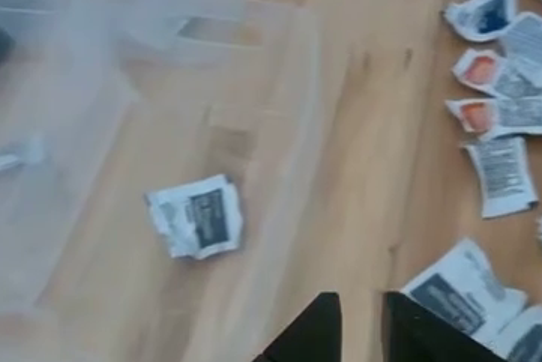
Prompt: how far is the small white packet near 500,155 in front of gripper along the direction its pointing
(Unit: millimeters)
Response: It's 175 millimeters.

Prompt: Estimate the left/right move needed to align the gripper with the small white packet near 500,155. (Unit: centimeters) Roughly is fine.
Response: That's 9 centimeters right.

